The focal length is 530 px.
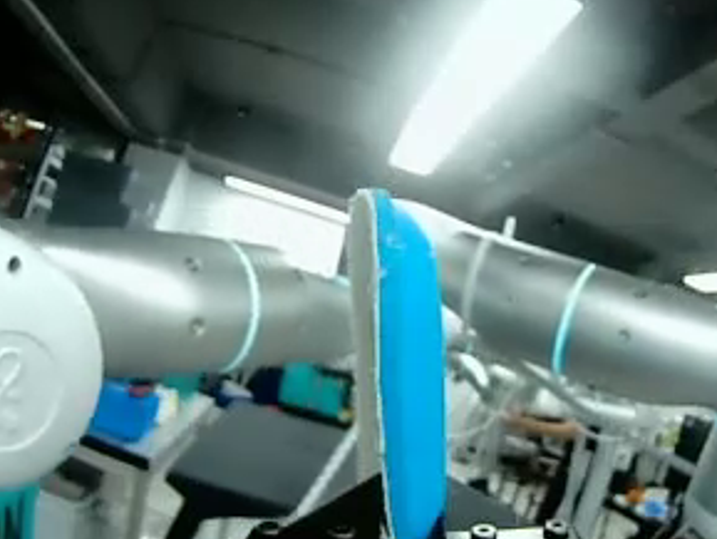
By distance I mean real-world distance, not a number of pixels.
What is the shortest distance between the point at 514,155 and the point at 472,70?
64.68 inches

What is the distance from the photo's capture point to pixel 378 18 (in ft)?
9.238

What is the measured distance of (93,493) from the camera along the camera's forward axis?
129.3 cm

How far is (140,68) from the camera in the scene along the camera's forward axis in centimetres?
396.7

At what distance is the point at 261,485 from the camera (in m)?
1.336

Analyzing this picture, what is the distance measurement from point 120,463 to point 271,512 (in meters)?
0.441

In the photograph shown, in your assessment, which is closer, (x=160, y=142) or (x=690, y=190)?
(x=690, y=190)

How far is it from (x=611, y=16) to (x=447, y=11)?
0.814 m

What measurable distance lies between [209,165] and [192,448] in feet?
12.703

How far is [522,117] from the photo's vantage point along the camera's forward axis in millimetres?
3181

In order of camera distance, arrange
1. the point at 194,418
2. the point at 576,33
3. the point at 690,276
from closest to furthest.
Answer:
the point at 194,418
the point at 576,33
the point at 690,276

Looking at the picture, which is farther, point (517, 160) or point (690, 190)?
point (517, 160)

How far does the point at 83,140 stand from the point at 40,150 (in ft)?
3.785

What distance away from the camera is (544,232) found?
441.5 centimetres

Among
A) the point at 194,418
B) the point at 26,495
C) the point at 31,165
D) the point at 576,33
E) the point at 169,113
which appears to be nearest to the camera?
the point at 26,495

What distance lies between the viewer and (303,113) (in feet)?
14.363

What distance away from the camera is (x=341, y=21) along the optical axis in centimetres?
296.6

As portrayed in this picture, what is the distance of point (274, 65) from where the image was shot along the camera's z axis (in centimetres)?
377.2

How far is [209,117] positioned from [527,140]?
3015 mm

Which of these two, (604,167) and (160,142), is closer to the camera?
(604,167)

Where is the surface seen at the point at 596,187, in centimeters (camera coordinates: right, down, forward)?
(177.1, -63.2, 361.7)

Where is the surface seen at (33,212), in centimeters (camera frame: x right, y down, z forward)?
(-234.3, -42.7, 323.1)

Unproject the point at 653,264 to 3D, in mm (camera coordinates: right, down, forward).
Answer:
(2662, -67, 4222)
